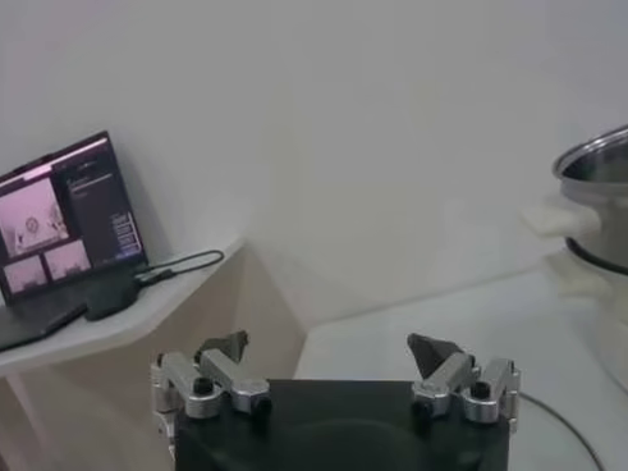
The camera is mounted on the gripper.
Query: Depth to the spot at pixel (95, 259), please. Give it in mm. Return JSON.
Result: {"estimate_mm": 771}
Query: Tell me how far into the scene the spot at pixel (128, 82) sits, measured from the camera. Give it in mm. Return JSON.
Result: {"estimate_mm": 723}
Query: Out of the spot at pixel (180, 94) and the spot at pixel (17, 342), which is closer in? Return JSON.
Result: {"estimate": "spot at pixel (17, 342)"}
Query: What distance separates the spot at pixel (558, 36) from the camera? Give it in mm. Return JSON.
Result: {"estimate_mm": 590}
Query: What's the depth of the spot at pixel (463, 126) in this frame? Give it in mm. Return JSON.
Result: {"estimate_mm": 644}
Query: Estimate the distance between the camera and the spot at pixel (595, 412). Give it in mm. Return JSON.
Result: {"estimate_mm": 387}
